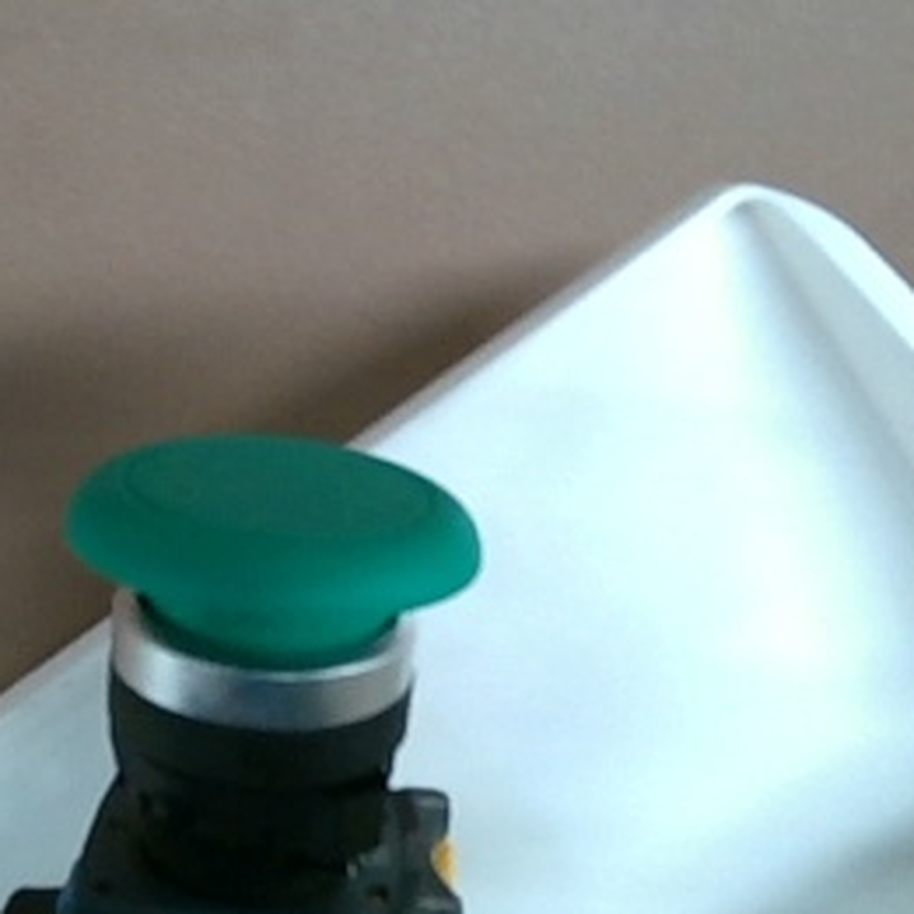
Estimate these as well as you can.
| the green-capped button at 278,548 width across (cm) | 4 |
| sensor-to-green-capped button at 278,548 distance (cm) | 12 |
